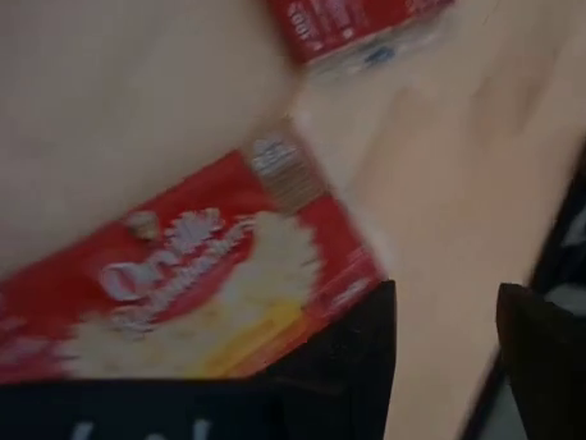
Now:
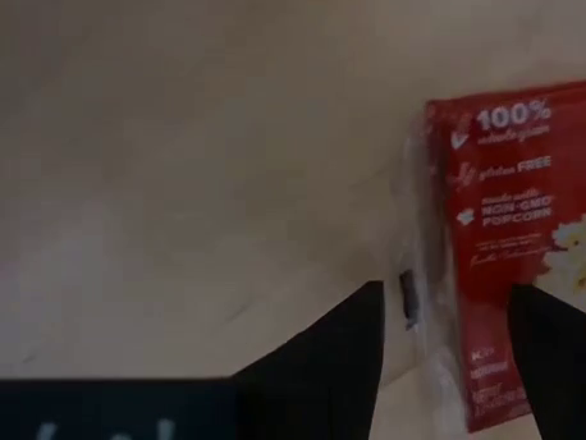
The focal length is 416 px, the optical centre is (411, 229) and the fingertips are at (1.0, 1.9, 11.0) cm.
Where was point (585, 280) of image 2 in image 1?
[115, 366]
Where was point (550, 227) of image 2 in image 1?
[56, 349]
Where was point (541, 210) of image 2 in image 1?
[36, 344]
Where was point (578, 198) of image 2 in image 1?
[63, 326]
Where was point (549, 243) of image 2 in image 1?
[59, 358]
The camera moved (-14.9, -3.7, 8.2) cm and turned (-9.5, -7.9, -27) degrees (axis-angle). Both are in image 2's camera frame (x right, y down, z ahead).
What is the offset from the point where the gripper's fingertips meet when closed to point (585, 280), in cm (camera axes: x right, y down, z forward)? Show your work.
In image 1: (115, 366)
Lens distortion: small
Corrected for the turn = (115, 366) rotated by (9.5, 7.9, 27) degrees = (185, 167)
Shift in x = 185 - 585 = -400 px
Pixels from centre = 185 - 411 = -226 px
Depth = (focal length * move right - pixels from centre * move ahead) / shift = (416 * (-14.9) - (-226) * 8.2) / (-400) = (-6198.4 - (-1853.2)) / (-400) = -4345.2 / (-400) = 10.9 cm
Right of the camera = (x - centre x) * depth / focal length = (585 - 411) * 10.9 / 416 = 4.6 cm
Down from the camera = (y - centre y) * depth / focal length = (280 - 229) * 10.9 / 416 = 1.3 cm
Offset = (right, down, depth) - fingertips = (4.6, 1.3, 10.9) - (1.0, 1.9, 11.0) = (3.6, -0.6, -0.1) cm
Would closing now pinch that exact spot? maybe
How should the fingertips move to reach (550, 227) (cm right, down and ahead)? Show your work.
In image 1: (56, 349)
Lens distortion: small
Corrected for the turn = (56, 349) rotated by (9.5, 7.9, 27) degrees = (146, 129)
Shift in x = 146 - 550 = -404 px
Pixels from centre = 146 - 411 = -265 px
Depth = (focal length * move right - pixels from centre * move ahead) / shift = (416 * (-14.9) - (-265) * 8.2) / (-404) = (-6198.4 - (-2173)) / (-404) = -4025.4 / (-404) = 10.0 cm
Right of the camera = (x - centre x) * depth / focal length = (550 - 411) * 10.0 / 416 = 3.3 cm
Down from the camera = (y - centre y) * depth / focal length = (227 - 229) * 10.0 / 416 = 0.0 cm
Offset = (right, down, depth) - fingertips = (3.3, 0.0, 10.0) - (1.0, 1.9, 11.0) = (2.3, -1.9, -1.0) cm
Would closing now pinch that exact spot? no
